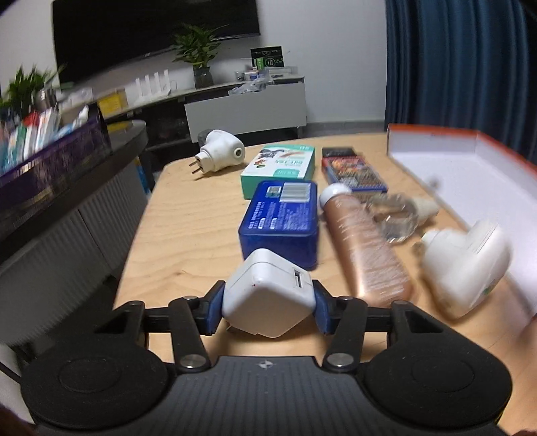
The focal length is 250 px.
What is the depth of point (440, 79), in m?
0.993
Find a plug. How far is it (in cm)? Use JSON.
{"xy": [221, 154], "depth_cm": 32.4}
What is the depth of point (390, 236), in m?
0.197
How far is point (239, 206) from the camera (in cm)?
27.1
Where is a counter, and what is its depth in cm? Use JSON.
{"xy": [188, 218], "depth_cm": 26.2}
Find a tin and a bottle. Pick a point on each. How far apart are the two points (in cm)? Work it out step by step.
Tin: pixel (280, 215), depth ≈ 19.2 cm
Bottle: pixel (362, 245), depth ≈ 17.2 cm
Gap in the image plane ≈ 6.3 cm
Depth gap = 19.2 - 17.2 = 2.0 cm
Total distance = √(gap in the image plane² + depth gap²) = √(6.3² + 2.0²) = 6.6 cm
